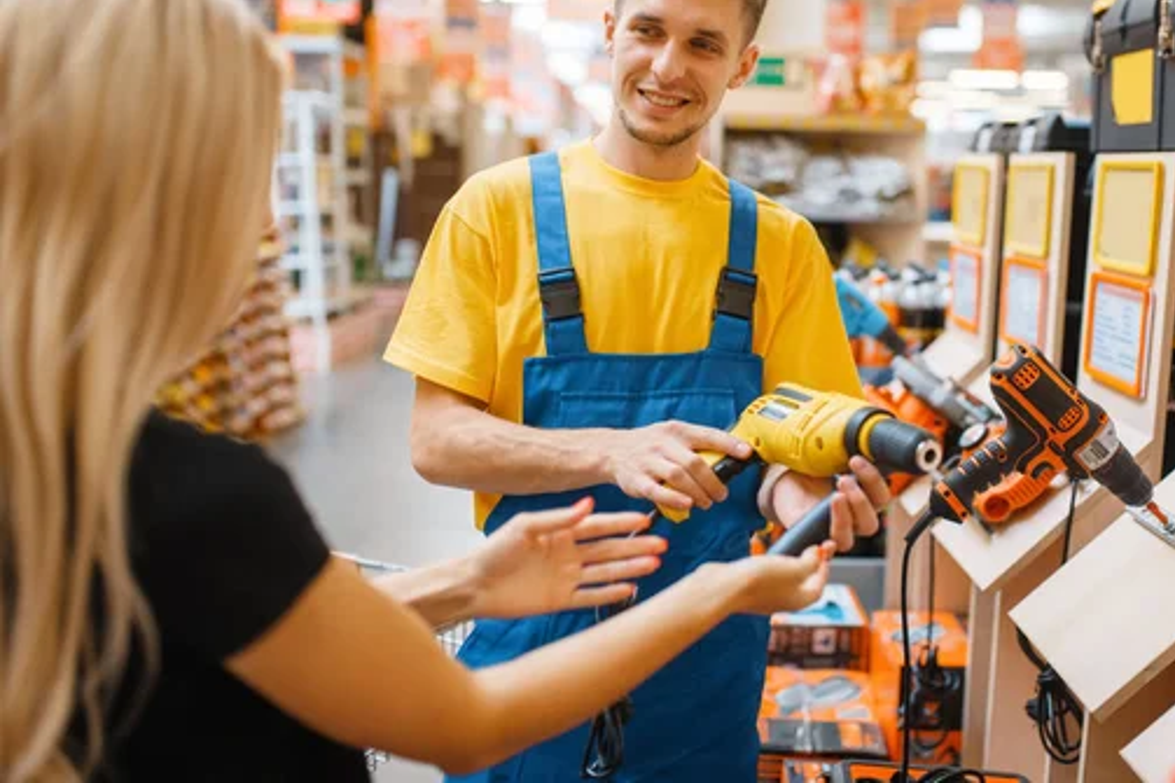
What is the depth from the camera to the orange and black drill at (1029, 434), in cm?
164.7
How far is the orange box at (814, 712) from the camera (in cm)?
273.6
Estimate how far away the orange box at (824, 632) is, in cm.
301.0
